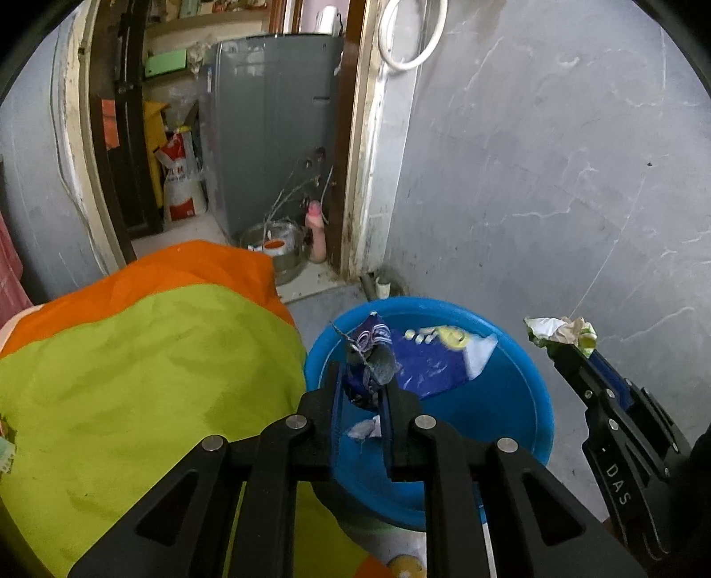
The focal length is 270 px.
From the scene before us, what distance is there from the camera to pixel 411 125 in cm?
63.2

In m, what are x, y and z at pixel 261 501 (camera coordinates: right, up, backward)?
(-0.021, -0.045, -0.045)

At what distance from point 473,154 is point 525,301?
351 mm

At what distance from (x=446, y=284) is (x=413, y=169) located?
0.341 m

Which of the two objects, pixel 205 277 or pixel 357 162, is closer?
pixel 205 277

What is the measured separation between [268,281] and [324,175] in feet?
2.662

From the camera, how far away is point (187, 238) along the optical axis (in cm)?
110.4

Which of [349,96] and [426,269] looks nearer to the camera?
[349,96]

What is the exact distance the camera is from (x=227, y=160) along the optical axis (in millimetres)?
779

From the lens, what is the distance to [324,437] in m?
0.073

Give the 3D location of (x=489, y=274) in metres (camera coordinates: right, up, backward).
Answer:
(0.316, 0.060, -0.595)

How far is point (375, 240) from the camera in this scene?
2.928 ft

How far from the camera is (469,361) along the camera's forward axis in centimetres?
14.7

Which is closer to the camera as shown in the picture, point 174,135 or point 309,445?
point 309,445

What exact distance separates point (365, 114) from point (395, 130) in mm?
101

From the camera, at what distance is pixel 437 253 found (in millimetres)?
731

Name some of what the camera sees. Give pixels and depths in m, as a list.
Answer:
- blue tub (529, 396): 0.253 m
- blue snack wrapper (427, 360): 0.139 m
- steel pot (271, 245): 0.896 m
- grey wall (556, 156): 0.351 m
- grey cabinet (271, 125): 0.783 m

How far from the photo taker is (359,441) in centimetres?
42.7
